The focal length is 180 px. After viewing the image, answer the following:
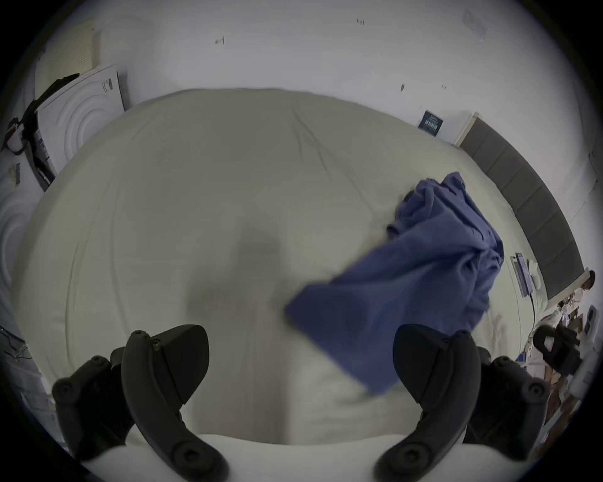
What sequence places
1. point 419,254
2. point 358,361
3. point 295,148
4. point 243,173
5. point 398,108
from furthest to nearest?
point 398,108 → point 295,148 → point 243,173 → point 419,254 → point 358,361

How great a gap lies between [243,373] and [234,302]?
0.06 meters

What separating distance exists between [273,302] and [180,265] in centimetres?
9.4

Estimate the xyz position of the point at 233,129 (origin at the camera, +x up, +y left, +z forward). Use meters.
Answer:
(0.231, 0.141, 0.302)

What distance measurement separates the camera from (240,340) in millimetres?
121

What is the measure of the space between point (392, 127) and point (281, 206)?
2.369 ft

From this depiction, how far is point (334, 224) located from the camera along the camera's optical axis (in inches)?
8.06

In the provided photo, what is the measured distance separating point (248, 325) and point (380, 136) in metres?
0.58

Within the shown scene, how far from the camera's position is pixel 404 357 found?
68 millimetres

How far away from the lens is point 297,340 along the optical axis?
0.426ft

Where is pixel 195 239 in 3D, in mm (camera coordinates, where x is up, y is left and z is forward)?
(2, 107, 160)

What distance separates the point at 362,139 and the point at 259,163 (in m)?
0.30

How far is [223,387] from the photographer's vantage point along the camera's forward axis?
9.6cm

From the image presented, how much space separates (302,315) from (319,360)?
4.1 cm

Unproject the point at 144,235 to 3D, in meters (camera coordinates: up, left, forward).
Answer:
(0.007, 0.173, 0.148)

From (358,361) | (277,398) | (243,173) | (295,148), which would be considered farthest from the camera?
(295,148)

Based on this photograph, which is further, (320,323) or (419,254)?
(419,254)

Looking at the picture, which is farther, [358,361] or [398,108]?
[398,108]

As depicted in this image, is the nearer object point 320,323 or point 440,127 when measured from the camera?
point 320,323

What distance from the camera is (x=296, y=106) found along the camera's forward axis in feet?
1.54

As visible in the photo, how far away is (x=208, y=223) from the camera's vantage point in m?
0.17

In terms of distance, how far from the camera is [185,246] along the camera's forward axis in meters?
0.15

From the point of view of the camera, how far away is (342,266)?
0.577 feet
